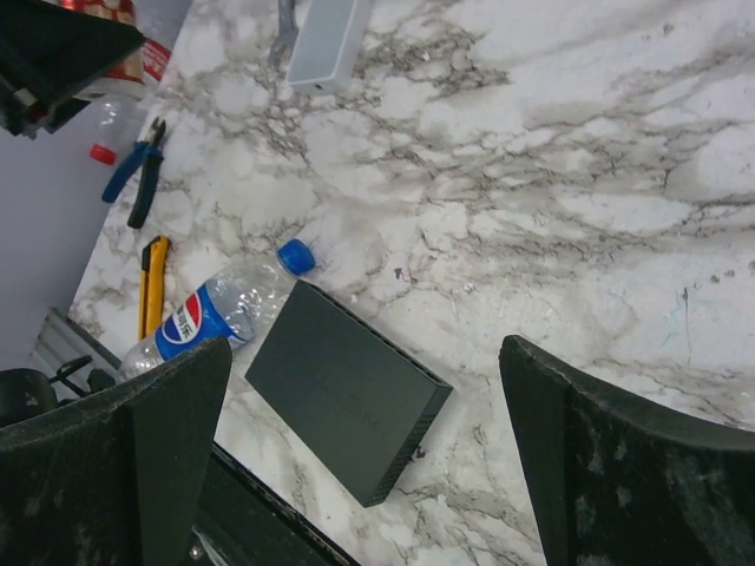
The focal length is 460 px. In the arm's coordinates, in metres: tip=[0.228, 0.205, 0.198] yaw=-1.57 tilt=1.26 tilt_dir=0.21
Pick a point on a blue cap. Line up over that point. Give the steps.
Blue cap: pixel (295, 254)
Spot straight below the gripper: (527, 393)
Error right in the picture ~ -0.176 m
Error up in the picture ~ 0.127 m
Picture right, in the arm's axes = (cos(yaw), sin(yaw)) = (cos(-1.57), sin(-1.57)) = (0.001, -1.000)
Picture up, in the arm's axes = (-sin(yaw), cos(yaw)) = (1.000, 0.001)
Move = error right * picture right + error up * picture up = -0.176 * (0.001, -1.000) + 0.127 * (1.000, 0.001) = (0.127, 0.176) m
Target = tip + move = (0.228, 0.205) + (0.127, 0.176) = (0.355, 0.381) m
Distance to move = sqrt(0.127**2 + 0.176**2) = 0.217 m
Already lined up (within 0.02 m)? 0.217 >= 0.02, so no
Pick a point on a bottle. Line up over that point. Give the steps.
Bottle: pixel (237, 303)
Spot straight below the gripper: (527, 393)
Error right in the picture ~ -0.243 m
Error up in the picture ~ 0.093 m
Picture right, in the arm's axes = (cos(yaw), sin(yaw)) = (cos(-1.57), sin(-1.57)) = (0.001, -1.000)
Picture up, in the arm's axes = (-sin(yaw), cos(yaw)) = (1.000, 0.001)
Move = error right * picture right + error up * picture up = -0.243 * (0.001, -1.000) + 0.093 * (1.000, 0.001) = (0.093, 0.243) m
Target = tip + move = (0.228, 0.205) + (0.093, 0.243) = (0.321, 0.448) m
Distance to move = sqrt(0.093**2 + 0.243**2) = 0.260 m
Already lined up (within 0.02 m)? 0.260 >= 0.02, so no
